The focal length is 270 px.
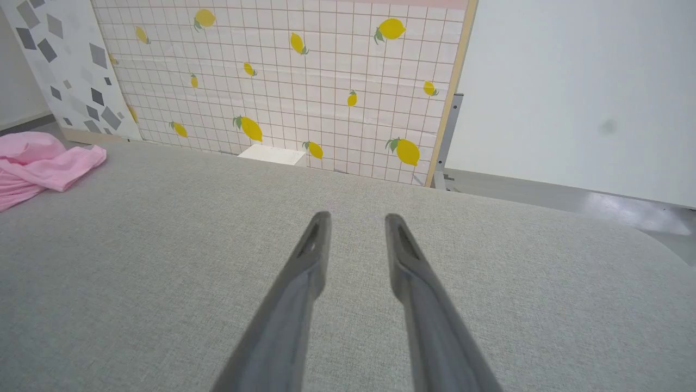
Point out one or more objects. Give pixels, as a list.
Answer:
- garment (38, 163)

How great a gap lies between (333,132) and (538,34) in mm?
688

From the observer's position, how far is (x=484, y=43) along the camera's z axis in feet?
2.726

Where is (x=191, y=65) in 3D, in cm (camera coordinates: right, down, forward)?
(-54.6, -45.4, 92.3)

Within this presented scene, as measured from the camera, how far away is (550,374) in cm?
20.0

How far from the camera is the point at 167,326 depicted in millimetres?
219

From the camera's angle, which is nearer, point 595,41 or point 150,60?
point 595,41

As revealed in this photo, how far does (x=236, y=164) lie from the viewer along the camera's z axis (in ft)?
1.526

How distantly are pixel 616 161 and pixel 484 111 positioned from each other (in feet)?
1.633

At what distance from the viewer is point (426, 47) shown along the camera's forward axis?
2.392ft

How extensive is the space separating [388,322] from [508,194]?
3.381ft

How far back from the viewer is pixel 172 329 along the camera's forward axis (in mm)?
218

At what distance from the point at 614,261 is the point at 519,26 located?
30.55 inches

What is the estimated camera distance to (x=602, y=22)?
73.0cm

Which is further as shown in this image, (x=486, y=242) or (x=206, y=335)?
(x=486, y=242)

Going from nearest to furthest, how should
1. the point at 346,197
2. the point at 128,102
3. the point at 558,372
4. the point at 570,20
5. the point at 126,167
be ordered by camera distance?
the point at 558,372 → the point at 346,197 → the point at 126,167 → the point at 570,20 → the point at 128,102

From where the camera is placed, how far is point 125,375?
7.47 inches

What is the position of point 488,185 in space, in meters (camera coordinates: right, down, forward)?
(0.563, -0.037, 1.079)
